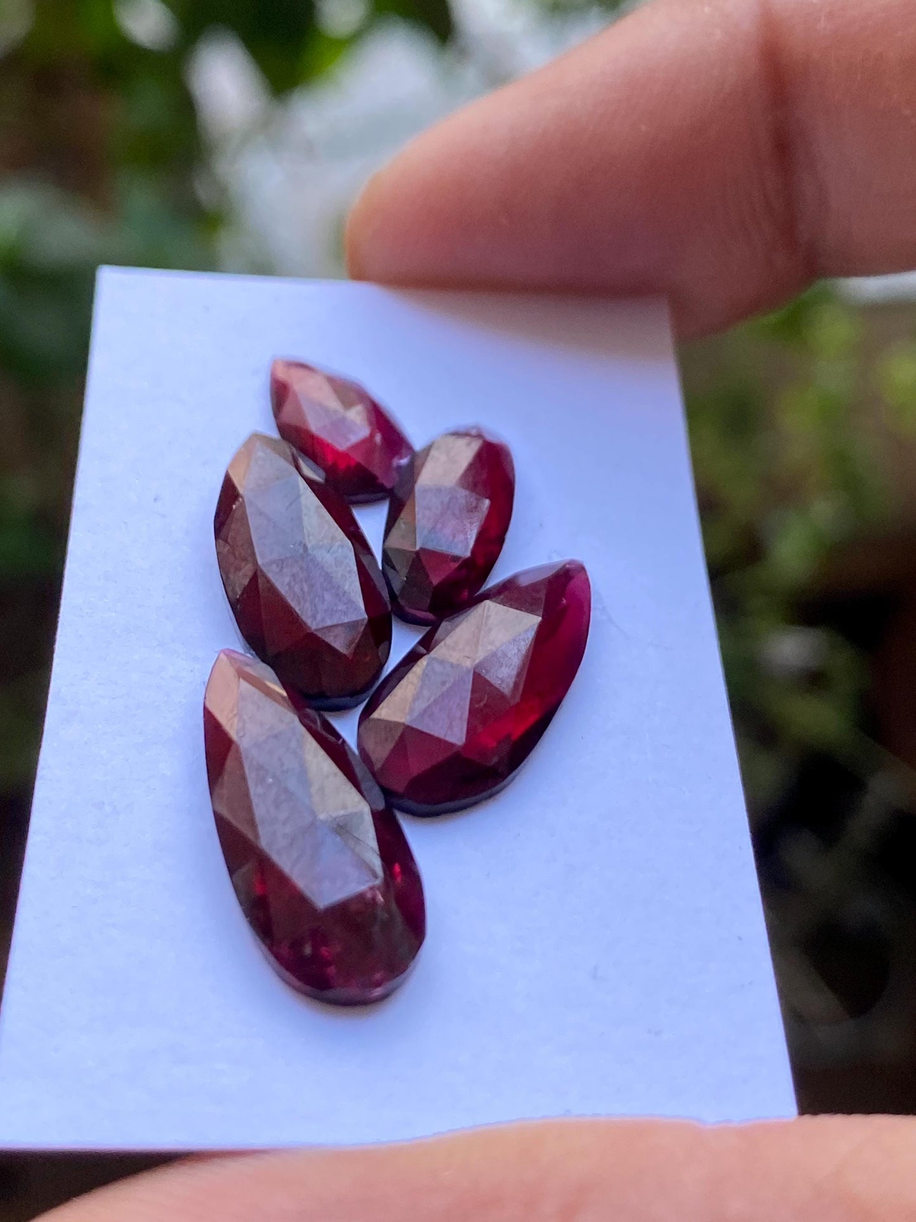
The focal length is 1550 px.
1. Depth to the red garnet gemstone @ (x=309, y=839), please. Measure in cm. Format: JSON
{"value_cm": 6.8}
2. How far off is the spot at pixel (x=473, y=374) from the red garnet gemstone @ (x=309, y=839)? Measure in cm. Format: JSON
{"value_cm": 2.9}
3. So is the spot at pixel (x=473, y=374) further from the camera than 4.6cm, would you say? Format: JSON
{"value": true}
